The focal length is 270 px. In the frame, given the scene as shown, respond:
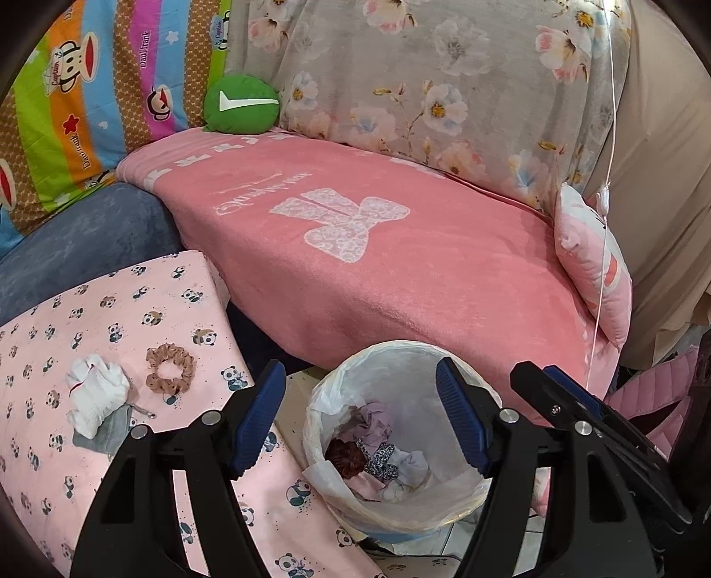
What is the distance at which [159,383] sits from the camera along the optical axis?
0.24 metres

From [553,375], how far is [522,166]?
0.82m

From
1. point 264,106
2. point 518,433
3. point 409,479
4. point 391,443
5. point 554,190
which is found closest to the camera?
point 518,433

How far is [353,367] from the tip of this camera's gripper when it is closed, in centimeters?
20.2

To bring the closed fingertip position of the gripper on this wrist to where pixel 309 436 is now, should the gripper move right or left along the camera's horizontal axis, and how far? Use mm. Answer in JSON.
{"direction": "left", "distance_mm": 53}

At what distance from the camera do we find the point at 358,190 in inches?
24.94

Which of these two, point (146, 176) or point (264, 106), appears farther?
point (264, 106)

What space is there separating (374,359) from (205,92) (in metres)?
1.25

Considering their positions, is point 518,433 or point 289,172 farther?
point 289,172

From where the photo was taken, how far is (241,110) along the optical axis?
0.88m

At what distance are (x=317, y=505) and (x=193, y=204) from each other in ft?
1.97

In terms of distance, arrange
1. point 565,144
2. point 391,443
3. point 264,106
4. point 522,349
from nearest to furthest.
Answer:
point 522,349
point 391,443
point 565,144
point 264,106

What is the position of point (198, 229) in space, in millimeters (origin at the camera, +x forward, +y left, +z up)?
(522, 364, 138)

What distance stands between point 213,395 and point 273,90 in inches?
48.92

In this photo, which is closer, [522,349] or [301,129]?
[522,349]

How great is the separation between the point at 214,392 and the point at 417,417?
0.33 m

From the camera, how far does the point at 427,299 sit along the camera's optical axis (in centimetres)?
40.1

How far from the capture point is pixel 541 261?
21.48 inches

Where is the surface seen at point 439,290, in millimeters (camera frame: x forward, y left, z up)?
(422, -123, 2)

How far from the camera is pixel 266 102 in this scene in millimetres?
927

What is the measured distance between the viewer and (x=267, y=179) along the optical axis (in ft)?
1.98

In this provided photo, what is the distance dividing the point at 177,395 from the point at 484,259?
22.09 inches

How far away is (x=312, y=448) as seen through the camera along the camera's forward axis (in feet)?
0.78

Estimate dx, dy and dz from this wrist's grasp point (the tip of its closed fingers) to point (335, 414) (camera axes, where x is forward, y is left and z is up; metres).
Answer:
(0.141, 0.028, -0.096)

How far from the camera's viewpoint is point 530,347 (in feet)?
1.19

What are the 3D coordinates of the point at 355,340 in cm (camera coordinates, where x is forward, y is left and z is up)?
(44.8, 1.0, -8.1)

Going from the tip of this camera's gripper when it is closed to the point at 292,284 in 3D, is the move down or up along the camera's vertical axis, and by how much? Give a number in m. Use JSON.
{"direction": "up", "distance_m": 0.046}
